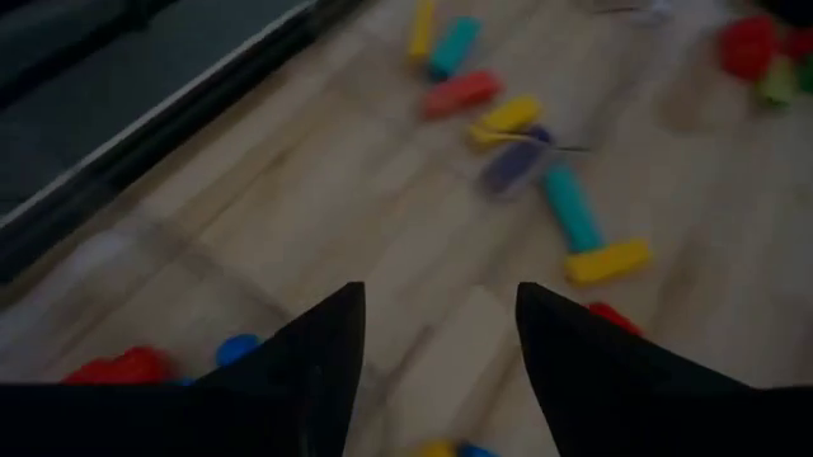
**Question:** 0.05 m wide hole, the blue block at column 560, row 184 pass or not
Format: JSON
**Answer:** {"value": true}

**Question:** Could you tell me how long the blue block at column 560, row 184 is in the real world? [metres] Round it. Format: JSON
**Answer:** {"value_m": 0.08}

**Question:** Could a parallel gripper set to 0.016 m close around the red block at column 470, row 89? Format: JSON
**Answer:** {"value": false}

